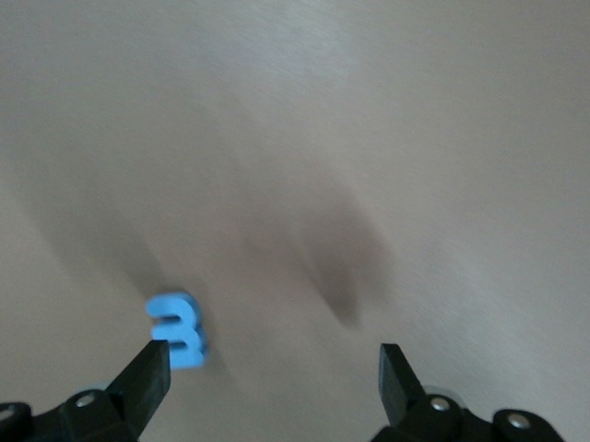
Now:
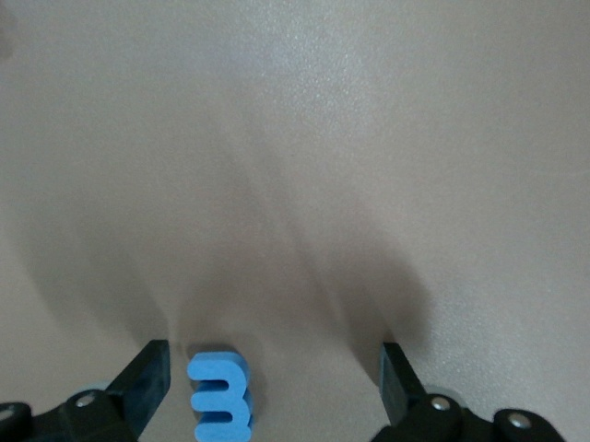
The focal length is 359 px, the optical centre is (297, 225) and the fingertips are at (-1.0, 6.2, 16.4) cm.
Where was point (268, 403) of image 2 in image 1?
[218, 333]
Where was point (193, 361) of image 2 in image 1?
[150, 301]
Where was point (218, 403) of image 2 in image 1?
[174, 335]
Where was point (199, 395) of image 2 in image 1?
[158, 328]
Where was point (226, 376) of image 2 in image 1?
[179, 313]
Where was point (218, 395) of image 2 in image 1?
[174, 328]
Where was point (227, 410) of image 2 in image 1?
[182, 339]
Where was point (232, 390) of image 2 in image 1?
[186, 324]
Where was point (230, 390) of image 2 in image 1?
[183, 324]
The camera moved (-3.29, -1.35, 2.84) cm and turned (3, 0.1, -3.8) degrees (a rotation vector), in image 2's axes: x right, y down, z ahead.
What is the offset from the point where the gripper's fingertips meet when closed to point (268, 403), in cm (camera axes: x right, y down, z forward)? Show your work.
In image 1: (218, 333)
Lens distortion: small
Corrected for the turn = (218, 333) rotated by (-3, -0.1, 3.8) degrees = (208, 348)
Shift in x = 208 - 268 = -60 px
Pixels from centre = 208 - 297 = -89 px
Depth = (focal length * move right - pixels from centre * move ahead) / shift = (359 * (-3.29) - (-89) * 2.84) / (-60) = (-1181.11 - (-252.76)) / (-60) = -928.35 / (-60) = 15.5 cm
Right of the camera = (x - centre x) * depth / focal length = (268 - 297) * 15.5 / 359 = -1.3 cm
Down from the camera = (y - centre y) * depth / focal length = (403 - 225) * 15.5 / 359 = 7.7 cm
Offset = (right, down, depth) - fingertips = (-1.3, 7.7, 15.5) - (-1.0, 6.2, 16.4) = (-0.3, 1.5, -0.9) cm
Would the fingertips close on that exact spot? maybe
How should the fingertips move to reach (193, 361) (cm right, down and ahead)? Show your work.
In image 1: (150, 301)
Lens distortion: small
Corrected for the turn = (150, 301) rotated by (-3, -0.1, 3.8) degrees = (142, 311)
Shift in x = 142 - 193 = -51 px
Pixels from centre = 142 - 297 = -155 px
Depth = (focal length * move right - pixels from centre * move ahead) / shift = (359 * (-3.29) - (-155) * 2.84) / (-51) = (-1181.11 - (-440.2)) / (-51) = -740.91 / (-51) = 14.5 cm
Right of the camera = (x - centre x) * depth / focal length = (193 - 297) * 14.5 / 359 = -4.2 cm
Down from the camera = (y - centre y) * depth / focal length = (361 - 225) * 14.5 / 359 = 5.5 cm
Offset = (right, down, depth) - fingertips = (-4.2, 5.5, 14.5) - (-1.0, 6.2, 16.4) = (-3.2, -0.7, -1.9) cm
Would the fingertips close on that exact spot? maybe
